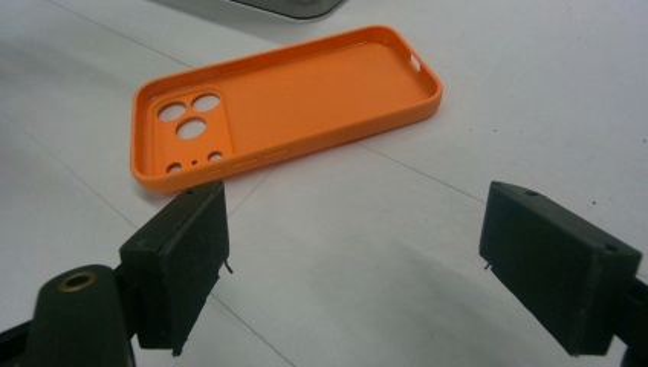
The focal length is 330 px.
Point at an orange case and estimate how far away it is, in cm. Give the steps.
Location: (318, 94)
Edges: (132, 144), (424, 62)
Apparent span = √((424 - 132)² + (144 - 62)²) = 303 px
Real span ≈ 15.6 cm
Distance = focal length × real span / apparent span = 330 × 15.6 / 303 = 17.0 cm
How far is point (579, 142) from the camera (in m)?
0.151
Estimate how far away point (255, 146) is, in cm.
16.4
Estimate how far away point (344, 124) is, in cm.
15.4
